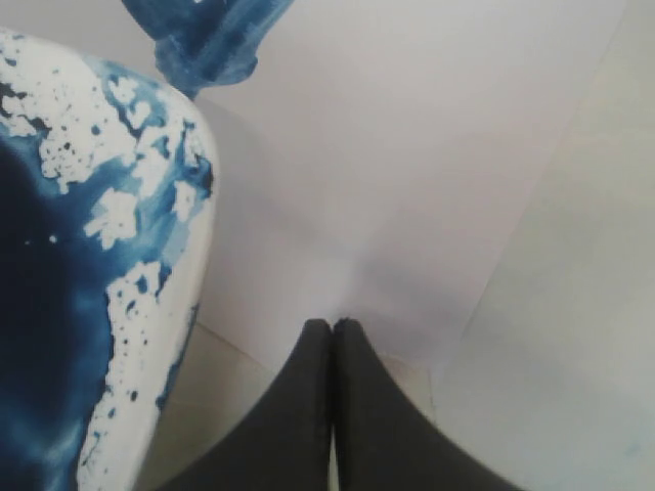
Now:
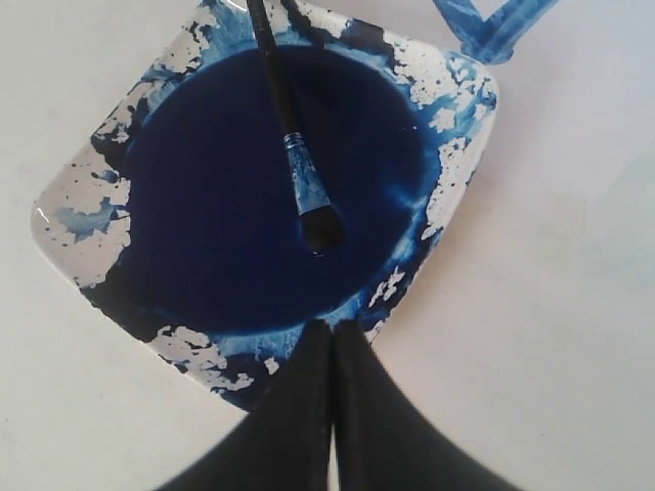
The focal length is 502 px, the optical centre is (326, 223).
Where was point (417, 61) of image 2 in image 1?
[46, 86]
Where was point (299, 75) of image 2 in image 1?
out of view
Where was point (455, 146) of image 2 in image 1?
[142, 284]
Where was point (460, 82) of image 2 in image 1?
[138, 130]
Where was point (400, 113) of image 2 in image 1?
[21, 205]
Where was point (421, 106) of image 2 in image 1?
[65, 187]
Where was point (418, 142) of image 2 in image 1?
[63, 274]
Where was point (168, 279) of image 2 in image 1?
out of view
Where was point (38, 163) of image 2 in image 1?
out of view
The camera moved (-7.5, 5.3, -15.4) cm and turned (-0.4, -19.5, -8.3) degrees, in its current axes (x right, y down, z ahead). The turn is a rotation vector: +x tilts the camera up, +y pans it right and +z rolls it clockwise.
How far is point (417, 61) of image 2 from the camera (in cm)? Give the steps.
Match in image 1: (46, 86)
Lens distortion: small
With the camera's turn undone = (46, 86) rotated by (0.4, 19.5, 8.3) degrees = (259, 74)
Parallax in x = 259 − 417 = -158 px
Pixels from centre = 259 − 326 = -67 px
Depth = (focal length × move right − pixels from centre × move ahead) / parallax = (502 × (-7.5) − (-67) × (-15.4)) / (-158) = (-3765 − 1031.8) / (-158) = -4796.8 / (-158) = 30.4 cm
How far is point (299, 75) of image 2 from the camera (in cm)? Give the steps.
Match in image 1: out of view, so can't triangulate
Estimated depth ≈ 33.9 cm
